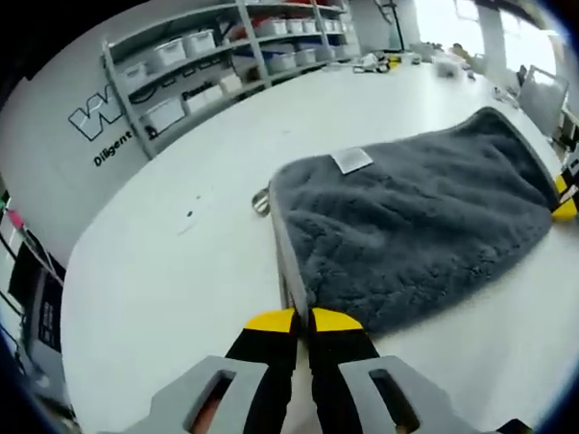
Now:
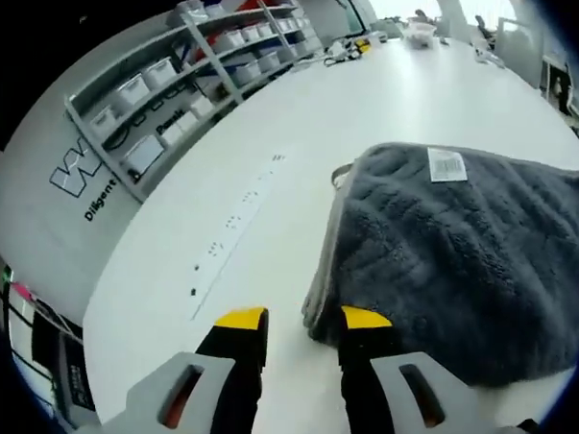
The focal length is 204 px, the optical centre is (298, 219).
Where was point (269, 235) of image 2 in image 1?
[263, 183]
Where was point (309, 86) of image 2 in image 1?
[332, 87]
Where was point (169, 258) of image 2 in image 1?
[174, 194]
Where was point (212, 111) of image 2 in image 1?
[239, 90]
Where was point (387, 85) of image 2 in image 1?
[397, 99]
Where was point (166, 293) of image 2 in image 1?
[164, 219]
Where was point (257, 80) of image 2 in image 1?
[291, 71]
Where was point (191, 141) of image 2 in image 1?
[212, 114]
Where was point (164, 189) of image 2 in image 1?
[181, 145]
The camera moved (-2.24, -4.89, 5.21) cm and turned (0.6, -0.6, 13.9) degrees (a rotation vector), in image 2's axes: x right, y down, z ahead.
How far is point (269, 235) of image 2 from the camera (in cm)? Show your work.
In image 1: (263, 183)
Lens distortion: small
Without the rotation = (263, 183) rotated by (-0.6, 0.6, -13.9) degrees = (258, 194)
Disparity in y = 194 − 235 = -41 px
Pixels from centre = 194 − 219 = -25 px
Depth = (focal length × move down − pixels from centre × move ahead) ÷ disparity = (204 × (-4.89) − (-25) × 5.21) ÷ (-41) = (-997.56 − (-130.25)) ÷ (-41) = -867.31 ÷ (-41) = 21.2 cm
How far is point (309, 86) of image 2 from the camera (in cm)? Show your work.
In image 1: (332, 87)
Lens distortion: too large to triangulate
Estimated depth ≈ 54.3 cm
